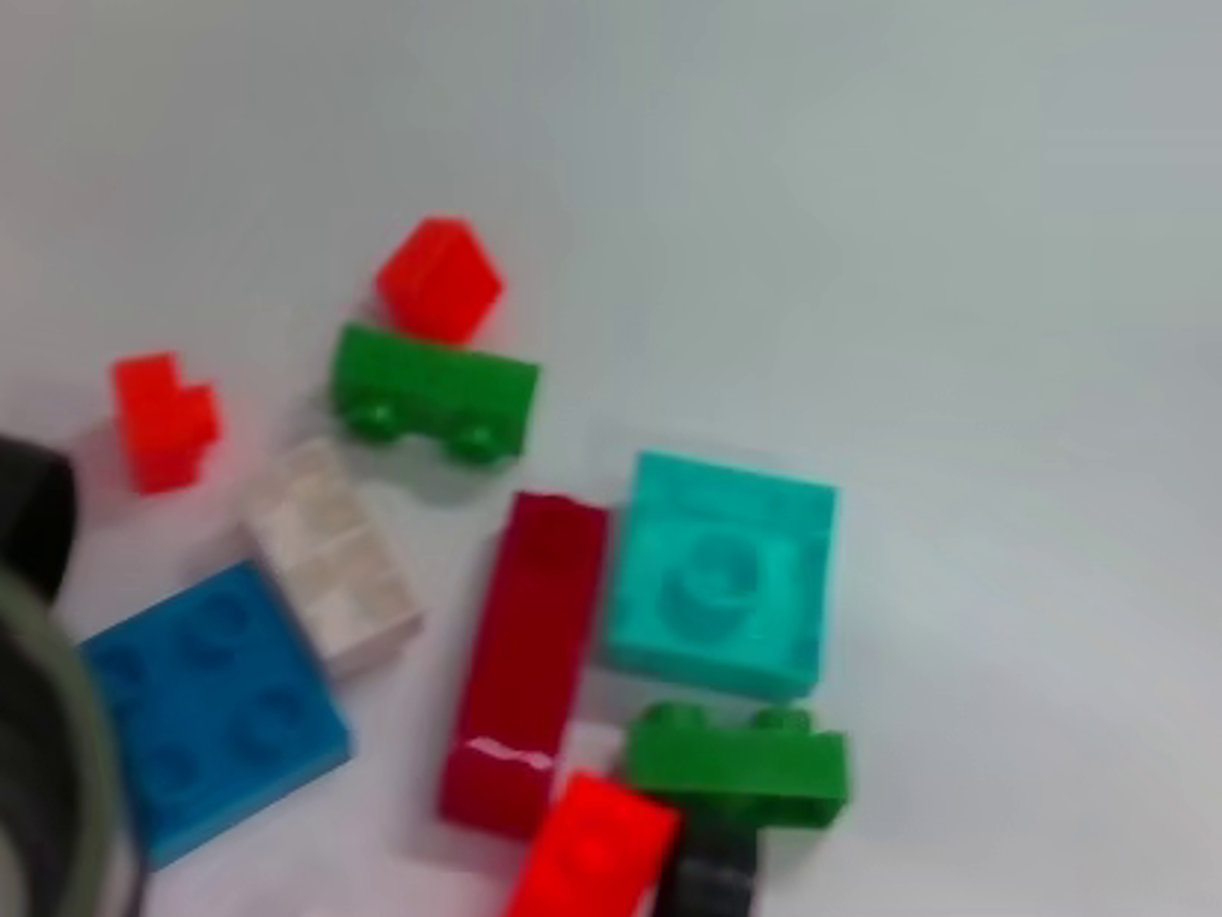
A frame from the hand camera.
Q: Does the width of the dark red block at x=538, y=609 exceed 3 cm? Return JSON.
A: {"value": false}
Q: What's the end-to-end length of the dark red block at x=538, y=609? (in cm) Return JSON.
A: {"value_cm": 5}
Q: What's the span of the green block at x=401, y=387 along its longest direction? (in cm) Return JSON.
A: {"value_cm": 3}
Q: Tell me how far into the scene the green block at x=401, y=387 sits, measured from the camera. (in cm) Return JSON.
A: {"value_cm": 27}
